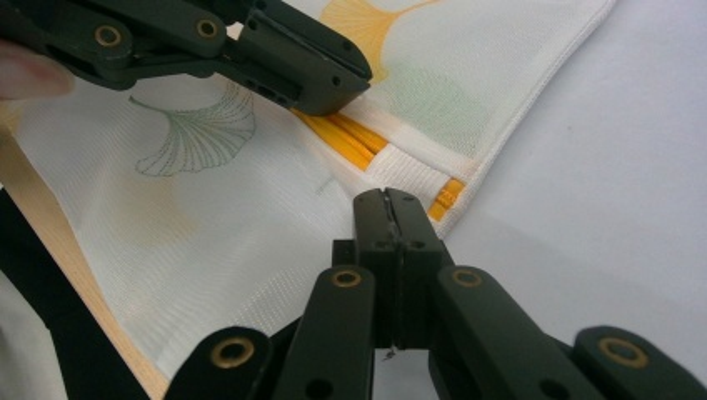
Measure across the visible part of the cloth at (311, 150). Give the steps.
Physical span ≈ 19.0 cm
Endpoints: (82, 247), (585, 36)
Apparent span = √((585 - 82)² + (247 - 36)²) = 545 px
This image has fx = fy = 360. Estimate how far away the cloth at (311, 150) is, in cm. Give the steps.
Distance from the camera = focal length × physical span / apparent span = 360 × 19.0 / 545 = 12.6 cm
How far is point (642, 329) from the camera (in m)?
0.08
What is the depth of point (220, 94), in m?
0.15
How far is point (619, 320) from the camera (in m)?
0.09
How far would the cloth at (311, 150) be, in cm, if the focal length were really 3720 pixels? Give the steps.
Distance from the camera = focal length × physical span / apparent span = 3720 × 19.0 / 545 = 129.7 cm
